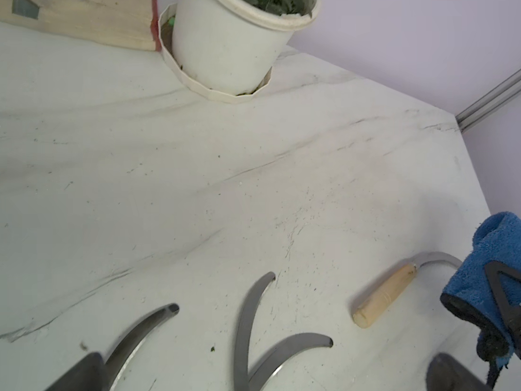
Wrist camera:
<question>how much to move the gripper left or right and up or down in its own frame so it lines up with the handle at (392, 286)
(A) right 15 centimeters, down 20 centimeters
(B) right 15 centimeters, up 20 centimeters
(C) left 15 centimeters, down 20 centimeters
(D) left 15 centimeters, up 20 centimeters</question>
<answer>A</answer>
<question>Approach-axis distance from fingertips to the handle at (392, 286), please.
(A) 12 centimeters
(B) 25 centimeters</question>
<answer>B</answer>
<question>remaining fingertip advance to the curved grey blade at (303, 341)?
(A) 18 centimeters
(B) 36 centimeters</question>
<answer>A</answer>
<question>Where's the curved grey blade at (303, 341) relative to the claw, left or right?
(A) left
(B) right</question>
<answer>B</answer>
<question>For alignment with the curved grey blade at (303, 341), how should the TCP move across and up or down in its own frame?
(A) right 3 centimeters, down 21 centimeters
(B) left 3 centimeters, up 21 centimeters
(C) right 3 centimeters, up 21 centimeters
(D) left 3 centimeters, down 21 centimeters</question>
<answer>A</answer>
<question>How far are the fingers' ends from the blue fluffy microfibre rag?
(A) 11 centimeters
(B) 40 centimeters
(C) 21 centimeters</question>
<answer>B</answer>
